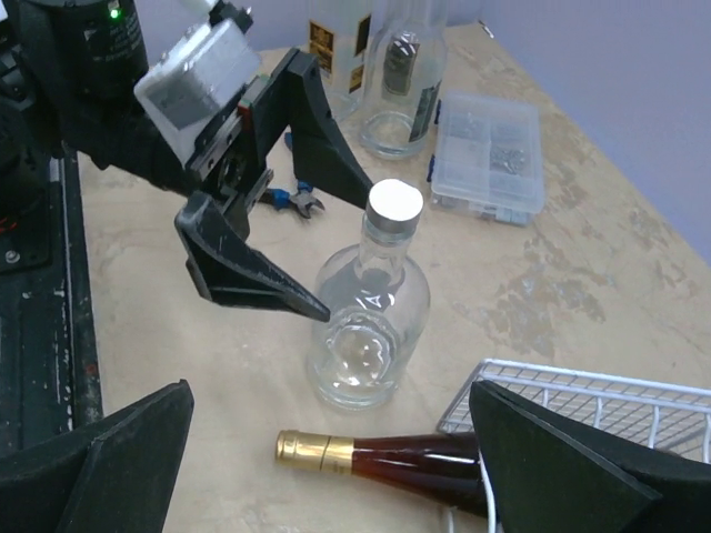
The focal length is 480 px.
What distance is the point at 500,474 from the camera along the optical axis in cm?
12.0

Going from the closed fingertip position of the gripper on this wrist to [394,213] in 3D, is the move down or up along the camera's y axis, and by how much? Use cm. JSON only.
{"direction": "up", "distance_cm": 6.8}

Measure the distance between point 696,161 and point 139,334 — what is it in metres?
0.68

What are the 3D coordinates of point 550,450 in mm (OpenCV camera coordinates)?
(38, 36, 94)

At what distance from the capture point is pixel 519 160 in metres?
0.62

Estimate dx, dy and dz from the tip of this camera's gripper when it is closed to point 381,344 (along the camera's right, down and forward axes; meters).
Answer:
(0.026, 0.020, 0.210)

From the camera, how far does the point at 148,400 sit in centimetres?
11.6

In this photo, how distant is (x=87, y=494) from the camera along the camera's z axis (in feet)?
0.26

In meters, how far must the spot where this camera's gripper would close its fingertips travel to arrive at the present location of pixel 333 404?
0.32

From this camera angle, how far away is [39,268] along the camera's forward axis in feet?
1.65

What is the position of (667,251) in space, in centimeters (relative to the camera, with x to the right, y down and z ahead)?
(39.1, -1.9, 61.5)

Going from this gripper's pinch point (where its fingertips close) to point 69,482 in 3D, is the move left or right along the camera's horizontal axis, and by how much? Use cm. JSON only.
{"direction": "left", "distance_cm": 3.8}

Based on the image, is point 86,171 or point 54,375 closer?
point 54,375

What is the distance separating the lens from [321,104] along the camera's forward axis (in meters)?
0.32

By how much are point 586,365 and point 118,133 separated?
48.0 centimetres

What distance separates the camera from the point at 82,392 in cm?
43.8

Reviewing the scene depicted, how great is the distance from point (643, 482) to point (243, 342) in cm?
44.6

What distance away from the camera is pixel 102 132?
29.2 cm

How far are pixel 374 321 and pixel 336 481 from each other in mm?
168

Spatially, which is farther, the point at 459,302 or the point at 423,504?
the point at 459,302

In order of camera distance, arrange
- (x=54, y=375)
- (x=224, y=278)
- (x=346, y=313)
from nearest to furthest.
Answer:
1. (x=224, y=278)
2. (x=346, y=313)
3. (x=54, y=375)

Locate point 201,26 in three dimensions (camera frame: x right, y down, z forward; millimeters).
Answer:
(-69, -107, 212)

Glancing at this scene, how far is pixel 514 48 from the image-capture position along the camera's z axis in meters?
0.85

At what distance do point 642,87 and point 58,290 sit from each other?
2.481ft

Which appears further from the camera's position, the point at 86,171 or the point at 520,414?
the point at 86,171

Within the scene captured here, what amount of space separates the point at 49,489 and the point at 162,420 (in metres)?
0.05

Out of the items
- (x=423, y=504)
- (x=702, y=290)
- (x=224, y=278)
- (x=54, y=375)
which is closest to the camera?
(x=224, y=278)
